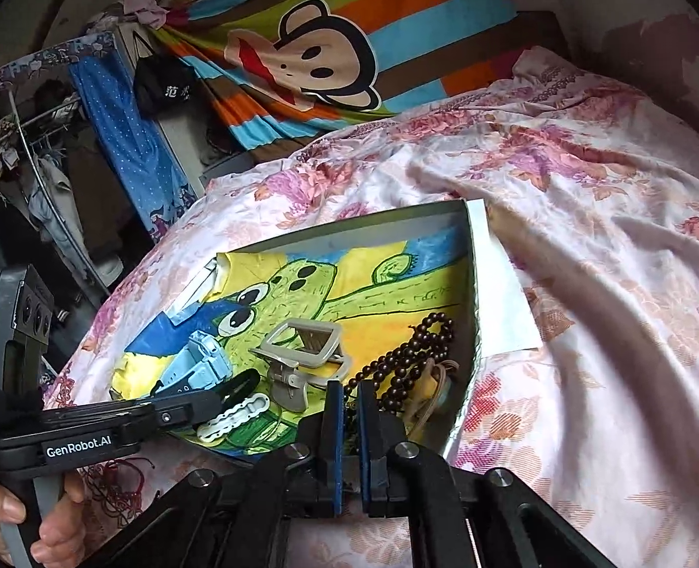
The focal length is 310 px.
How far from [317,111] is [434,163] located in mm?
980

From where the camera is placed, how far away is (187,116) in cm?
129.2

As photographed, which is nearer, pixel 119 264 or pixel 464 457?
pixel 464 457

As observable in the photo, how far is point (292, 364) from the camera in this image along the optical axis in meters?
0.181

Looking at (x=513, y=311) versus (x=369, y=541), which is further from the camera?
(x=513, y=311)

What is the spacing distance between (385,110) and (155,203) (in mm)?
1088

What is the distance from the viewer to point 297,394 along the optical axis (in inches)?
7.27

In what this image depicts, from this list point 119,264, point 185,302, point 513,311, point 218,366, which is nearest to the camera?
point 513,311

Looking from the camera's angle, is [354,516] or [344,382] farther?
[344,382]

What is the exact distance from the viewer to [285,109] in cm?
121.8

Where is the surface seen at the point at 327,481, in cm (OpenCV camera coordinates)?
(-0.6, 5.1, 6.8)

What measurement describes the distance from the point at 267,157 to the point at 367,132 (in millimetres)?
406

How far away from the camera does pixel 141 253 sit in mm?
1131

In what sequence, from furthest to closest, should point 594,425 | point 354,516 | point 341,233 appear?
point 341,233 > point 354,516 > point 594,425

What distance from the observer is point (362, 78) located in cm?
123.0

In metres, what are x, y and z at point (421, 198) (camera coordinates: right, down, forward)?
(0.101, -0.120, 0.416)

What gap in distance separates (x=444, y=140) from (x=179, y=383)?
74.4cm

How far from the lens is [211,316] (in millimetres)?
354

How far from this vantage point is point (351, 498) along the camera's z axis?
0.418 ft

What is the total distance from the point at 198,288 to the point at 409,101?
4.314 feet

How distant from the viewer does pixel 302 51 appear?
1171 mm

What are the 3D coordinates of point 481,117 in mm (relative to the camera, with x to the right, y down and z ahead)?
(391, -501, 765)

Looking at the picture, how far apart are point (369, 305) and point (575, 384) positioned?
165 mm
